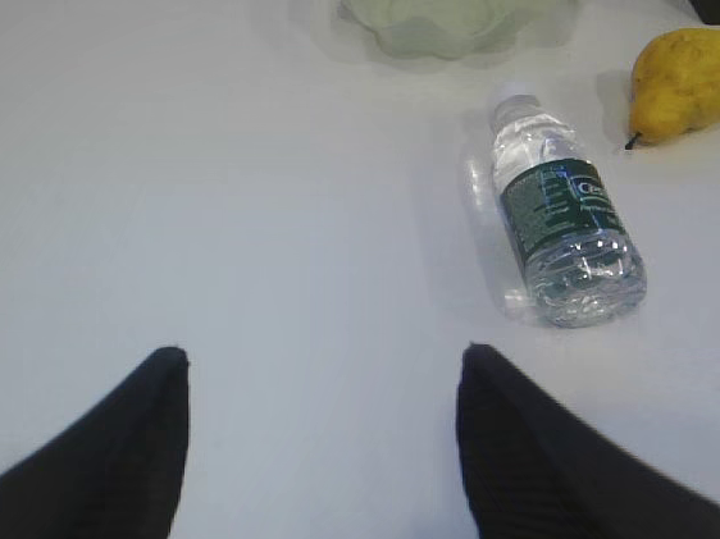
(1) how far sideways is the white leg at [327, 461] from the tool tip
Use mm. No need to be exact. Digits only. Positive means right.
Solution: Not in frame.
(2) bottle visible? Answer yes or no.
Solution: Yes.
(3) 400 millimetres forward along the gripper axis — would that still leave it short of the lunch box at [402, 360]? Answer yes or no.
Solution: Not visible.
